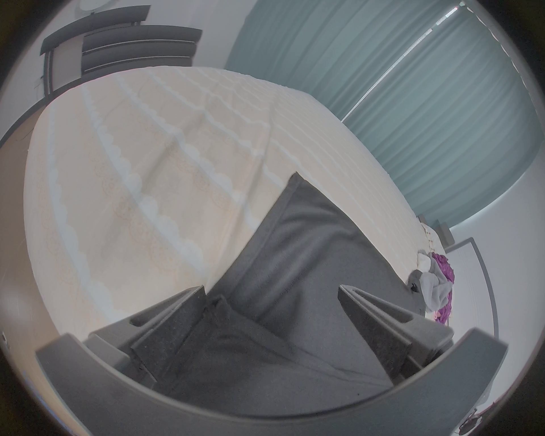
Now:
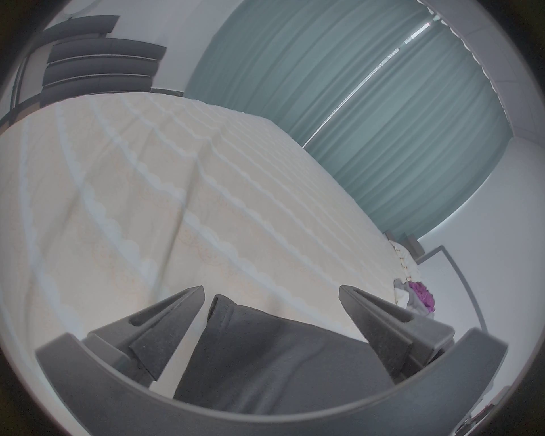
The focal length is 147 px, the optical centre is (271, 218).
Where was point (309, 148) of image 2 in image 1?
[348, 123]
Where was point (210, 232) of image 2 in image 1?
[284, 149]
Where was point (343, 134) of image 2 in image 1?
[381, 111]
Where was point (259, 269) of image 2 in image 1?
[312, 176]
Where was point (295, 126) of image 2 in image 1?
[335, 101]
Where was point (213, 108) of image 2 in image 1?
[264, 82]
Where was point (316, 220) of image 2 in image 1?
[350, 170]
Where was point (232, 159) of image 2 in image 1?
[288, 117]
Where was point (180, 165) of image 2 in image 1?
[259, 114]
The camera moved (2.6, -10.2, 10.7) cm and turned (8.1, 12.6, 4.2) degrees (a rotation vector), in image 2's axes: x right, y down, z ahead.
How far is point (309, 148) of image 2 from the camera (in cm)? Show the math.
Same point in image 1: (348, 123)
Lens distortion: too large to triangulate
Depth by eye: about 126.3 cm
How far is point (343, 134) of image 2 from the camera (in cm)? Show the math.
Same point in image 1: (381, 111)
Lens distortion: too large to triangulate
Depth by eye: about 111.7 cm
